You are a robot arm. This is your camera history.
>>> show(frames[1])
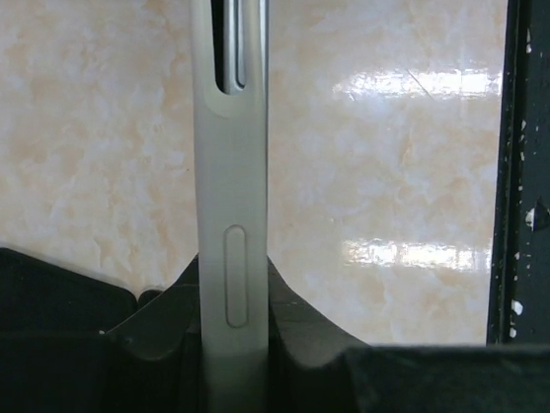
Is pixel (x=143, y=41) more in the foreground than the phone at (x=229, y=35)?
No
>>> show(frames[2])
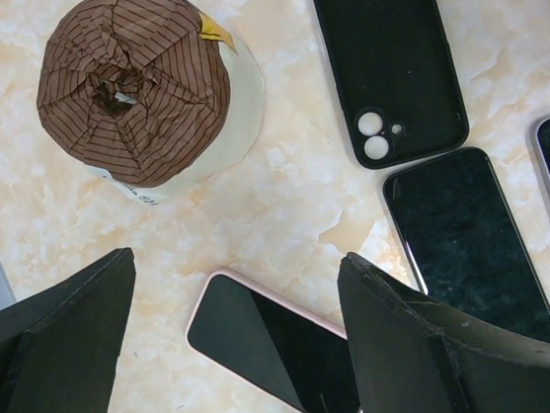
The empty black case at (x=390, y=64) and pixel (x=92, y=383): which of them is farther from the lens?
The empty black case at (x=390, y=64)
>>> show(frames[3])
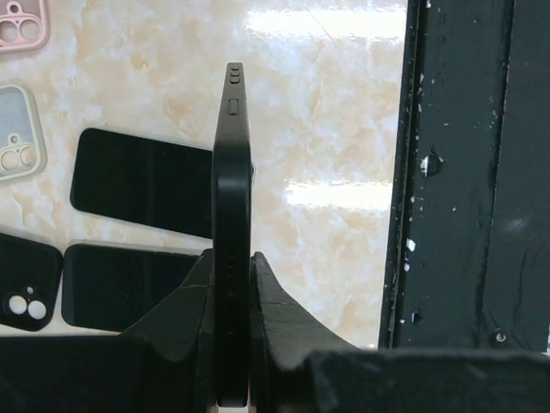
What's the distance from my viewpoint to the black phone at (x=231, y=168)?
8.7 centimetres
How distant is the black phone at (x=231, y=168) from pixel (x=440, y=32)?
31.1 centimetres
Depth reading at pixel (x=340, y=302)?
35.7 centimetres
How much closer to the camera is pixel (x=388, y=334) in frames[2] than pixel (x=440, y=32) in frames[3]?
23.6 centimetres
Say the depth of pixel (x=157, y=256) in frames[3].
34.5 centimetres
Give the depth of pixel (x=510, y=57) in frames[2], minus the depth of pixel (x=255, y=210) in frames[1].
22.4 centimetres
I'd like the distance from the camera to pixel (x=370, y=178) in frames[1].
33.5 centimetres
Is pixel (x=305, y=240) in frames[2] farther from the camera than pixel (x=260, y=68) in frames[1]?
Yes
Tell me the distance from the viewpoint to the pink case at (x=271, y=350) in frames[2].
33.7 centimetres
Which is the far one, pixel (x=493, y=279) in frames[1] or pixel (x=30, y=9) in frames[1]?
Pixel (x=30, y=9) in frames[1]
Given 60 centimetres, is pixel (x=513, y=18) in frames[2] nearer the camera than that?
Yes
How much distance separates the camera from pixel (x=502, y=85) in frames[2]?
29.9 centimetres
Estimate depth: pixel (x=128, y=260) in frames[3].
34.5 centimetres
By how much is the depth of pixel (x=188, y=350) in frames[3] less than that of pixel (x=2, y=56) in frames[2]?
32.3 centimetres
